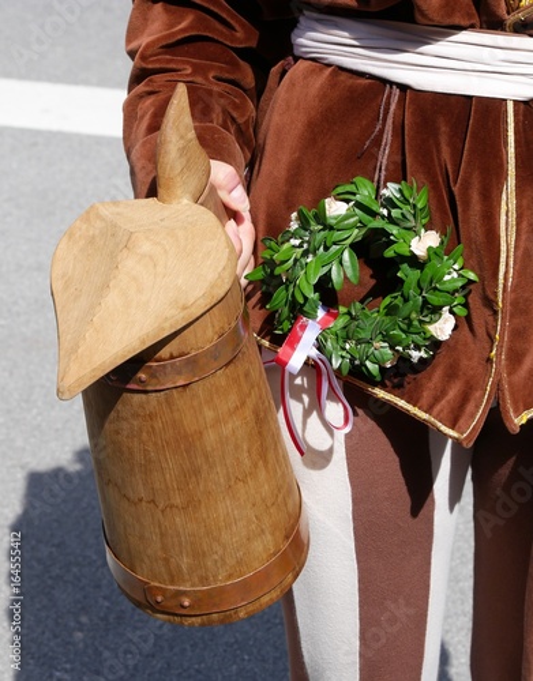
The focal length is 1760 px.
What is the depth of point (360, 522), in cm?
162.2
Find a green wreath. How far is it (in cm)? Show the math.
Position in the image: (340, 256)
Edges: (266, 237), (460, 316)
Span in the image = sqrt((460 - 266)^2 + (316 - 237)^2) = 209 px
Actual span: about 18.2 cm
Depth = focal length * actual span / span in the image = 1760 * 18.2 / 209 = 153.3 cm
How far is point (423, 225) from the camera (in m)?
1.524
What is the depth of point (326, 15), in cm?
156.5
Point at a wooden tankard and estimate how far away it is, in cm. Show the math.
Position in the image: (175, 397)
Edges: (179, 86), (220, 621)
Span in the image = sqrt((220 - 179)^2 + (621 - 86)^2) = 537 px
Actual span: about 43.0 cm
Depth = focal length * actual span / span in the image = 1760 * 43.0 / 537 = 140.9 cm
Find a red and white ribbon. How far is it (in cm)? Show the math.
Position in the image: (322, 367)
Edges: (304, 318), (304, 452)
Span in the image = 452 - 318 = 134 px
Actual span: about 11.9 cm
Depth = focal length * actual span / span in the image = 1760 * 11.9 / 134 = 156.3 cm
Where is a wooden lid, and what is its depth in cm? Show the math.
Position in the image: (141, 263)
Edges: (64, 397), (203, 151)
Span in the image = sqrt((203 - 64)^2 + (397 - 151)^2) = 283 px
Actual span: about 21.9 cm
Depth = focal length * actual span / span in the image = 1760 * 21.9 / 283 = 136.2 cm
